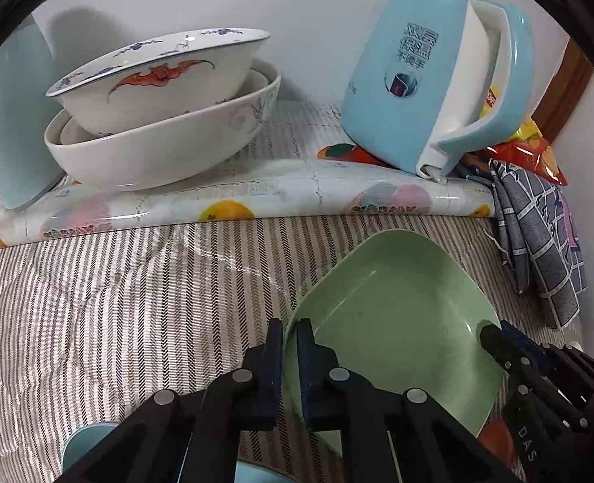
The green plate at (394, 305) lies at roughly 15.6 centimetres from the camera.
The striped cloth at (108, 305) appears at a camera distance of 12.4 centimetres.
The raised fruit-print ledge at (251, 199) is at a depth of 16.1 centimetres.
Between the spot at pixel (413, 270) and the spot at pixel (300, 305), the object deeper in the scene is the spot at pixel (413, 270).
The z-distance from the camera to the spot at pixel (181, 198) is 15.2 centimetres.
The z-distance from the camera to the spot at pixel (456, 356) is 14.2 centimetres.
From the green plate at (394, 305) to the striped cloth at (108, 305) it is 18.9 centimetres.
The camera sees the spot at pixel (228, 344) at a depth of 12.9 centimetres.
